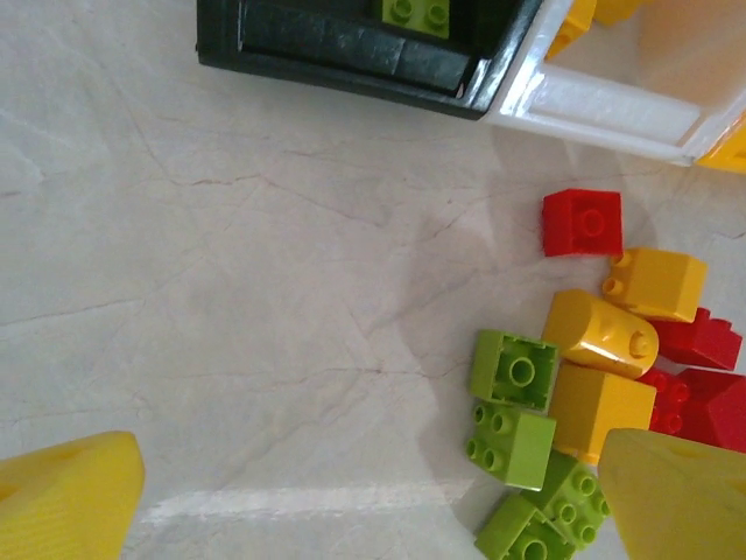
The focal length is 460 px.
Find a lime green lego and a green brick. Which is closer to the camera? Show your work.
Lime green lego: pixel (514, 366), depth ~ 21.6 cm
Green brick: pixel (511, 442), depth ~ 19.6 cm
Depths: 19.6 < 21.6
Closer: green brick
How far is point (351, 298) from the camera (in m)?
0.210
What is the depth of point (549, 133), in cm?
21.1
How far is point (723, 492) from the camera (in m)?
0.064
